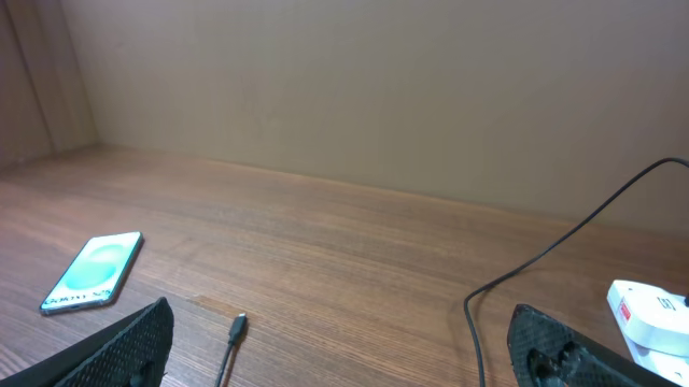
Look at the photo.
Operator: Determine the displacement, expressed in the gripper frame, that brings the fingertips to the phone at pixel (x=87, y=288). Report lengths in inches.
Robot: left 11.1, down 7.2 and forward 9.0
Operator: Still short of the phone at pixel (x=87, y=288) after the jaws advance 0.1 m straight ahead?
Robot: yes
